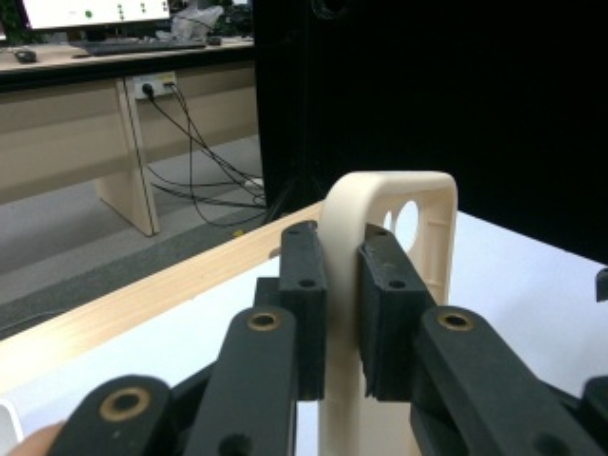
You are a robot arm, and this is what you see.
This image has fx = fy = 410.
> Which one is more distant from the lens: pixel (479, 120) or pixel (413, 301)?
Pixel (479, 120).
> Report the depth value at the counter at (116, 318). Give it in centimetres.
~44.9 cm.
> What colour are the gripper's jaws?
The gripper's jaws are black.
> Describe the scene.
A gripper is holding a hollow, cream-coloured object with rounded corners over a white surface. Behind it are a large black panel and a desk with a monitor on it. Dark cables hang from a socket on the desk down to the grey floor.
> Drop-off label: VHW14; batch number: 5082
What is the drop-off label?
VHW14
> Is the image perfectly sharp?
No, it's slightly soft.
